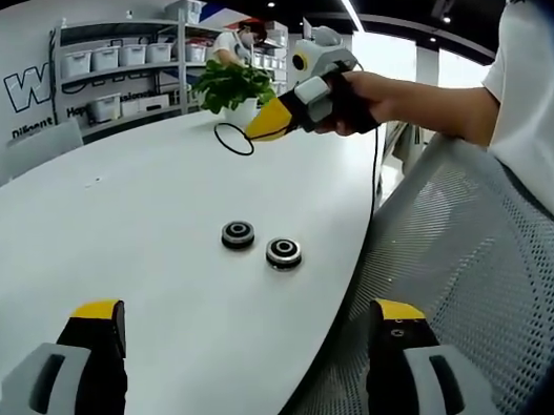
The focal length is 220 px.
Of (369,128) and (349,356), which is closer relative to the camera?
(349,356)

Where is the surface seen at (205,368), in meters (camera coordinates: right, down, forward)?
(-0.057, 0.139, 0.147)

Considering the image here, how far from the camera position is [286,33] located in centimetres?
385.2

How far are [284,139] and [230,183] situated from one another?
1.254ft

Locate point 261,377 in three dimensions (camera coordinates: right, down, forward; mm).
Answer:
(-9, 143, 146)

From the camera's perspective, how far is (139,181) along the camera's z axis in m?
0.430

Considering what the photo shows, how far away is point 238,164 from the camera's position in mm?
523

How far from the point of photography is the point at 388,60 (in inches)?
162.31

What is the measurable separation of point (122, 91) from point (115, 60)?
704mm

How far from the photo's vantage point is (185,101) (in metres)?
2.307

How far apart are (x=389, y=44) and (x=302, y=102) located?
6.099m

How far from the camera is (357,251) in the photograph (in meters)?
0.287

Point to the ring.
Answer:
(234, 140)

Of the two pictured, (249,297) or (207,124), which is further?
(207,124)

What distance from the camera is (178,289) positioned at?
215mm

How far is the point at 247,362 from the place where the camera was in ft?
0.516

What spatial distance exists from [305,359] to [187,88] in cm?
287.0

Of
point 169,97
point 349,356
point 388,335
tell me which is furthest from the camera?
point 169,97
